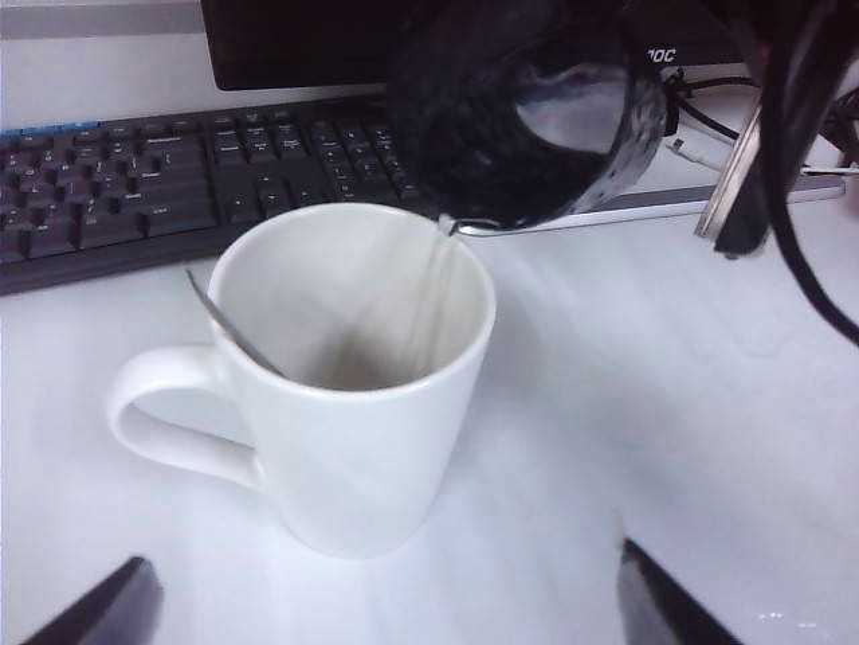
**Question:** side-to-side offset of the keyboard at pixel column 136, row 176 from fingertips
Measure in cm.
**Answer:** 17.4 cm to the left

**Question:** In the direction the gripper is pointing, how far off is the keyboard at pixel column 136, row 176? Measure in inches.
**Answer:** 11.6 in

